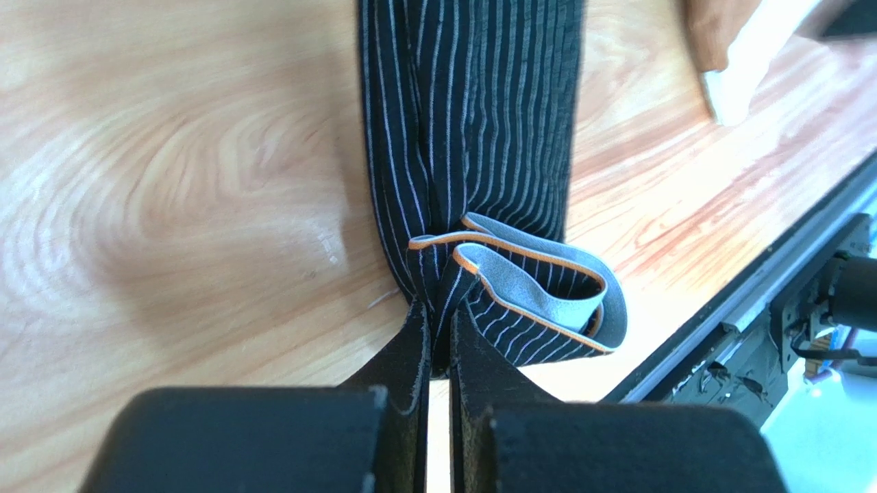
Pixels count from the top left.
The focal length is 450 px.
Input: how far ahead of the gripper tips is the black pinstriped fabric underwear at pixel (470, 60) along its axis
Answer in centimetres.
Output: About 6.5cm along the axis.
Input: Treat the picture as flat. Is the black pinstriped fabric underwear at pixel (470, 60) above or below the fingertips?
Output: The black pinstriped fabric underwear at pixel (470, 60) appears above the fingertips in the picture.
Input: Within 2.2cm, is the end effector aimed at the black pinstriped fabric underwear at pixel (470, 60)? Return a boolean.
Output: False
